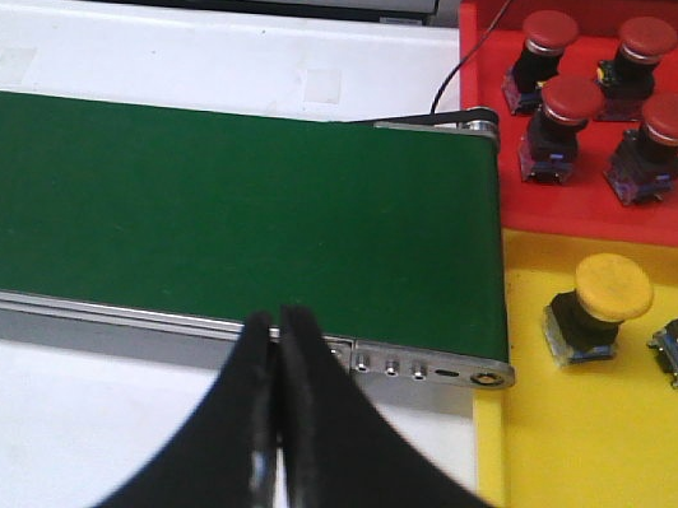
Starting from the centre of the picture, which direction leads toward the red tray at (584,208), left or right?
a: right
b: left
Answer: a
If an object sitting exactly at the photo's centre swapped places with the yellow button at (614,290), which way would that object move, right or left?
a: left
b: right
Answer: b
